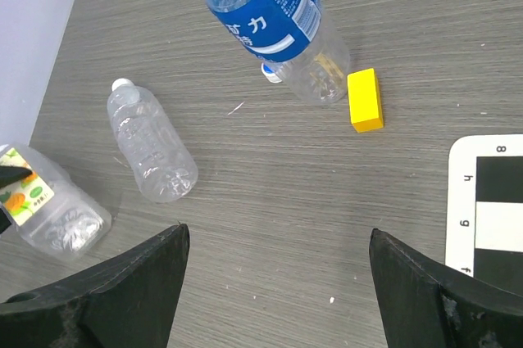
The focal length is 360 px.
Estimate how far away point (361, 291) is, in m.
0.308
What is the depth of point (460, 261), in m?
0.278
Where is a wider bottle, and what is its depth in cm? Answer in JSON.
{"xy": [61, 220], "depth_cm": 42.7}
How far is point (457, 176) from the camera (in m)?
0.292
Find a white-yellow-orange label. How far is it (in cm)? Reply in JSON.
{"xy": [25, 196], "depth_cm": 41.8}
